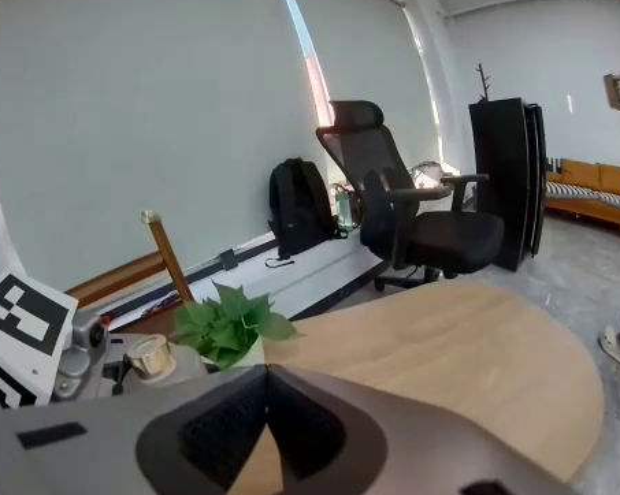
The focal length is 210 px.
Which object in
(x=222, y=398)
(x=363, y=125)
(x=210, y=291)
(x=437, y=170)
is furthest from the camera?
(x=437, y=170)

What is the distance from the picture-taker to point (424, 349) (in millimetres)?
365

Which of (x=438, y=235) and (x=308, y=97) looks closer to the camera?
(x=438, y=235)

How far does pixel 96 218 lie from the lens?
60.8 centimetres

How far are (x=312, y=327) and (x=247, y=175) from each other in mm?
859

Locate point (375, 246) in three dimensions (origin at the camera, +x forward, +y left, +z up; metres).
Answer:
(1.017, -0.320, 0.005)

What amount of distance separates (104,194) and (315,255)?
1.071m

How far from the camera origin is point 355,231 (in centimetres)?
126.5

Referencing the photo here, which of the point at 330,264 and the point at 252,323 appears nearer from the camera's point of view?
the point at 252,323

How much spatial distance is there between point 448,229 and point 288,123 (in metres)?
0.979

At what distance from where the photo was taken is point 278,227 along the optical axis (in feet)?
3.533

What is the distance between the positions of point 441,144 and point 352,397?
10.113 feet

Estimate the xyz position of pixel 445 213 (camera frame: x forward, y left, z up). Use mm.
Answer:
(1052, -725, 183)

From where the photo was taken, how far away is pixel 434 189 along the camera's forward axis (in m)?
0.594

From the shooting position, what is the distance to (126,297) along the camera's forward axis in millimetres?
787

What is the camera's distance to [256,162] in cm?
104.6

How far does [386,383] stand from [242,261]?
98.9 cm

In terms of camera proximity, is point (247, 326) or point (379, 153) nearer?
point (247, 326)

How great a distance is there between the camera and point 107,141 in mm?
583

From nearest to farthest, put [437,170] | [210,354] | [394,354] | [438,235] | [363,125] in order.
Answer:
[210,354] → [394,354] → [438,235] → [363,125] → [437,170]

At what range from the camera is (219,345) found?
26.8 centimetres

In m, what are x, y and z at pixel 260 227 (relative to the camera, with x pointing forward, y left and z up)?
(1.138, 0.273, 0.114)

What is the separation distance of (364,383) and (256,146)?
1.111 meters
